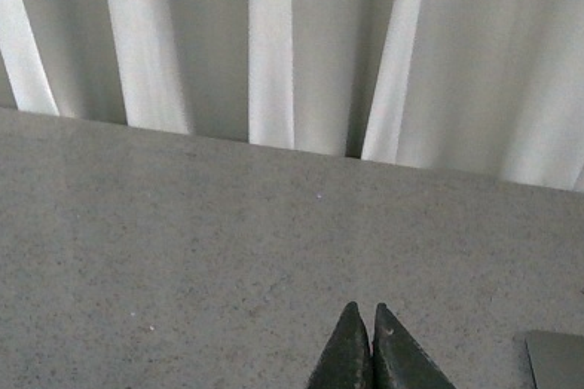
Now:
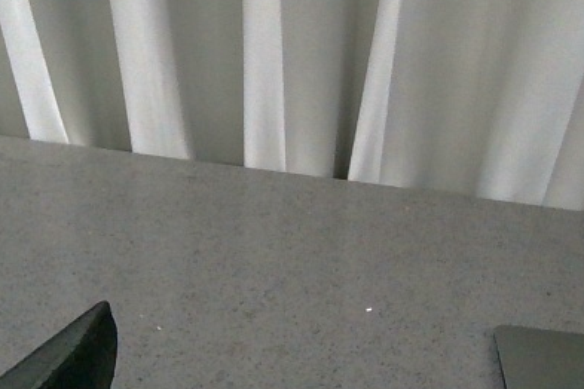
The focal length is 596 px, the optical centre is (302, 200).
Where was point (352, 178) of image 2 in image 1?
[367, 157]
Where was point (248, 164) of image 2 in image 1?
[253, 138]
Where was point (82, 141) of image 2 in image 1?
[72, 112]
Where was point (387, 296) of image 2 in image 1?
[405, 293]
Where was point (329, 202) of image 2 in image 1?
[340, 184]
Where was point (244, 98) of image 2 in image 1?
[249, 69]
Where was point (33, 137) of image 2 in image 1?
[20, 107]
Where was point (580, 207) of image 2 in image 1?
out of view
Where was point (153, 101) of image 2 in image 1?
[150, 71]
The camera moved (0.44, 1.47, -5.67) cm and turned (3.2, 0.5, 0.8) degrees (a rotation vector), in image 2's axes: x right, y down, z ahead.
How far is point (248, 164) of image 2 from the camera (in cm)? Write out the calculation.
Same point in image 1: (253, 138)
Lens distortion: small
With the camera's turn undone = (253, 138) rotated by (-3.2, -0.5, -0.8) degrees = (247, 172)
Parallax in y = 172 - 164 = 8 px, too small to triangulate
Estimated depth ≈ 72.8 cm
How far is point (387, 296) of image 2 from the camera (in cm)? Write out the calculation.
Same point in image 1: (405, 293)
Lens distortion: small
With the camera's turn undone = (405, 293) rotated by (-3.2, -0.5, -0.8) degrees = (402, 326)
Parallax in y = 326 - 296 = 30 px
Pixels from centre = 326 - 200 = 126 px
Depth = (focal length × move down - pixels from centre × move ahead) / parallax = (596 × 1.47 - 126 × (-5.67)) / 30 = (876.12 - (-714.42)) / 30 = 1590.54 / 30 = 53.0 cm
